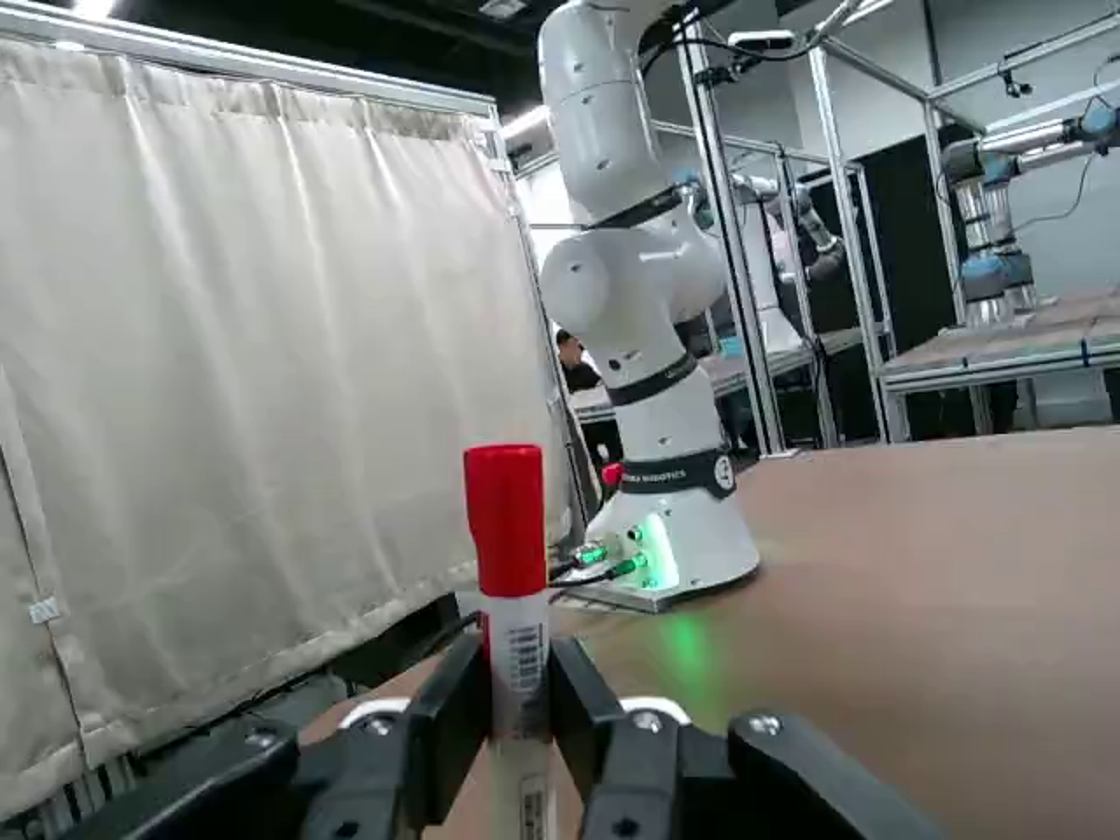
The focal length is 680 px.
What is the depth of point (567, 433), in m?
1.82
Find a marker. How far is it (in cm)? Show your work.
Position in the image: (503, 476)
Opposite edges: (486, 644), (549, 641)
Apparent span = sqrt((549 - 486)^2 + (644 - 641)^2) = 63 px
Real span ≈ 1.3 cm
Distance from the camera = focal length * real span / apparent span = 680 * 1.3 / 63 = 14.0 cm
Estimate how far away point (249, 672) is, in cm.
117.0
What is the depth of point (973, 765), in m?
0.38
